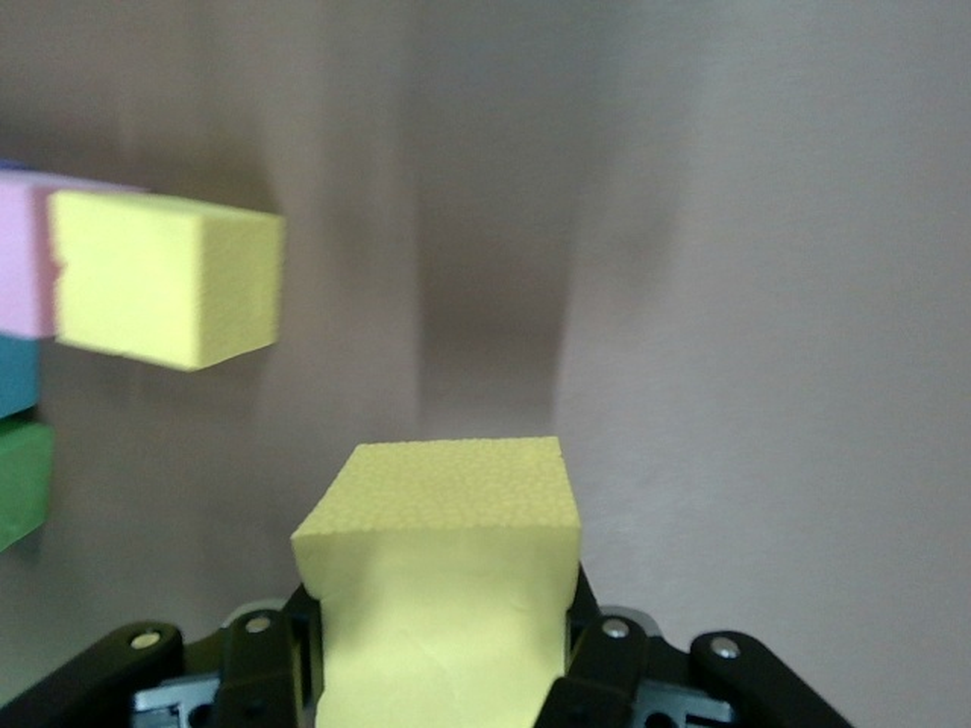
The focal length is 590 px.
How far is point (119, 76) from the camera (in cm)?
26.2
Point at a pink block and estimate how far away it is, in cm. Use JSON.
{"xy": [28, 272], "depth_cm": 22.6}
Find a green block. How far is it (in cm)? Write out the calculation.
Pixel: (25, 440)
Edge pixels: (26, 422), (26, 534)
Size in the image = 534 - 422 = 112 px
Real size ≈ 6.3 cm
Distance = focal length · real size / size in the image = 590 · 6.3 / 112 = 33.2 cm
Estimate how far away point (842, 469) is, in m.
0.247
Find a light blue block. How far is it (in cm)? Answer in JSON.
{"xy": [18, 352], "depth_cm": 29.7}
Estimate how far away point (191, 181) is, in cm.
26.8
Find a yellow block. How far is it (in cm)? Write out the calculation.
Pixel: (436, 552)
Edge pixels: (308, 589), (574, 581)
Size in the image = √((574 - 308)² + (589 - 581)²) = 266 px
Real size ≈ 5.7 cm
Distance = focal length · real size / size in the image = 590 · 5.7 / 266 = 12.6 cm
